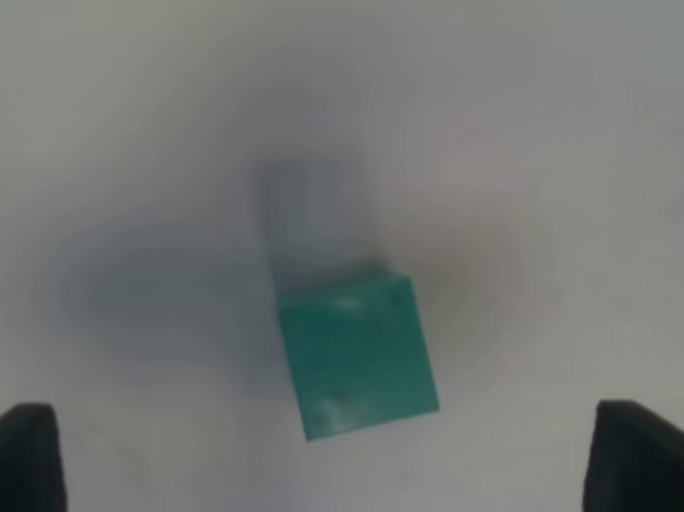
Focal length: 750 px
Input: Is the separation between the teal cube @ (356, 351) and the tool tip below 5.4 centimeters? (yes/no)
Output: No.
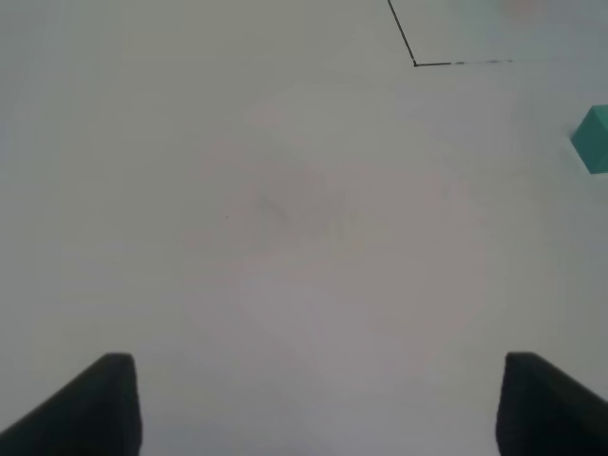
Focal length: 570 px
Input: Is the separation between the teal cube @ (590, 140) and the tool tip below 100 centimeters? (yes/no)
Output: Yes.
